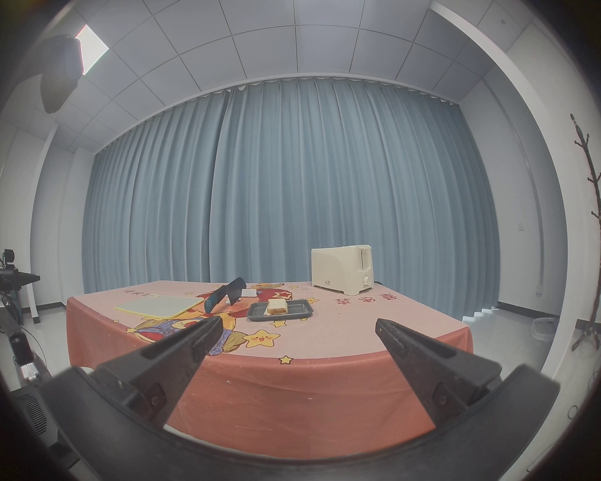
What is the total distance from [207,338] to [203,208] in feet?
4.94

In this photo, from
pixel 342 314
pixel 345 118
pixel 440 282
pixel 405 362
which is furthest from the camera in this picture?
pixel 345 118

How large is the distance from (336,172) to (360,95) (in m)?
1.15

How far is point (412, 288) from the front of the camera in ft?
4.05

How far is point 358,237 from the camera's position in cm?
130.0

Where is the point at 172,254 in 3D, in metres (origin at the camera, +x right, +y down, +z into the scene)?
(-1.215, 0.133, 1.312)

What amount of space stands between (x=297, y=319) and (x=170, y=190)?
1.81 m

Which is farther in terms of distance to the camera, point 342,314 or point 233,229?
point 233,229

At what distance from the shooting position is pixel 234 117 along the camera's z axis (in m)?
1.39

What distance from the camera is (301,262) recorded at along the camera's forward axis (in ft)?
4.21

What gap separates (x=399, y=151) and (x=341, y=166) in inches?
26.20

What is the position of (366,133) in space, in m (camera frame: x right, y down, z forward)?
(0.654, -1.047, 1.351)

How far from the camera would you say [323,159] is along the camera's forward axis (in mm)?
1343

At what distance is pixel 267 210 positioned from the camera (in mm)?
1324

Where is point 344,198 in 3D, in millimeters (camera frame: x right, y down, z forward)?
(379, -359, 1327)

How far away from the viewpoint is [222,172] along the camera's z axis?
134.2cm

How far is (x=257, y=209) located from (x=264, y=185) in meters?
0.22

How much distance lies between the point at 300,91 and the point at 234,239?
174.8cm

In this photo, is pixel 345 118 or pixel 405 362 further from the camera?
pixel 345 118

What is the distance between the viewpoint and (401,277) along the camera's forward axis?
124.6cm

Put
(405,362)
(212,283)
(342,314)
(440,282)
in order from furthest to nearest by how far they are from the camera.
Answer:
(440,282)
(212,283)
(342,314)
(405,362)

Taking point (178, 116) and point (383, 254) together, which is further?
point (178, 116)

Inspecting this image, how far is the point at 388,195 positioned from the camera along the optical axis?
1314 millimetres
